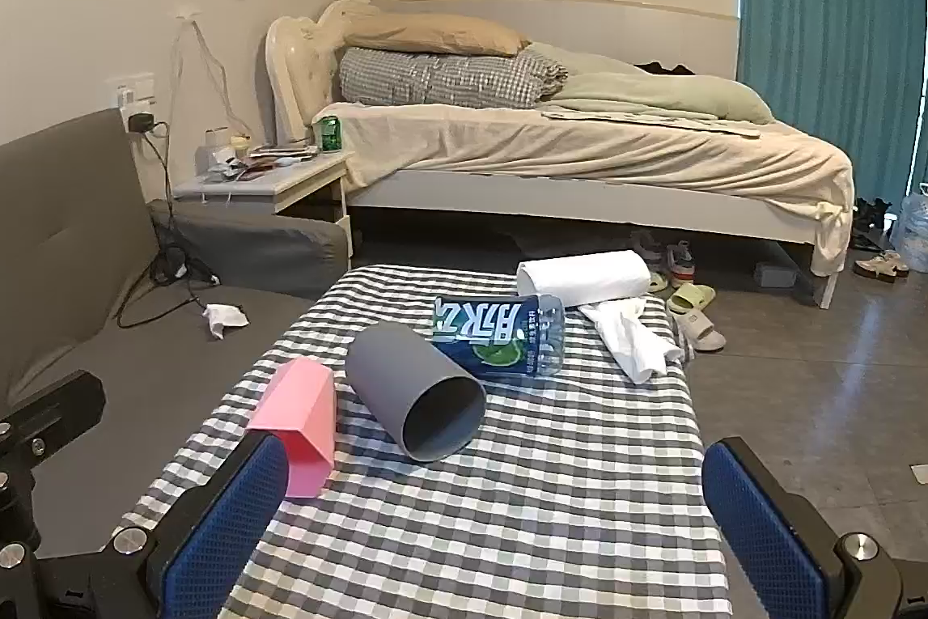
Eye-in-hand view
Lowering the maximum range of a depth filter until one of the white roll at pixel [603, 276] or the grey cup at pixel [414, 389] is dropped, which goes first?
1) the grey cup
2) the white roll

2

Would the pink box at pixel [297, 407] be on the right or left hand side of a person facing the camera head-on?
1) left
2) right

2

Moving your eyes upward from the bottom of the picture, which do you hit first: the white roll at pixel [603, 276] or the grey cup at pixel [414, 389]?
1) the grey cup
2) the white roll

1

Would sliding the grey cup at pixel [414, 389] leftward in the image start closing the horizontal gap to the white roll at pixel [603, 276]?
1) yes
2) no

2

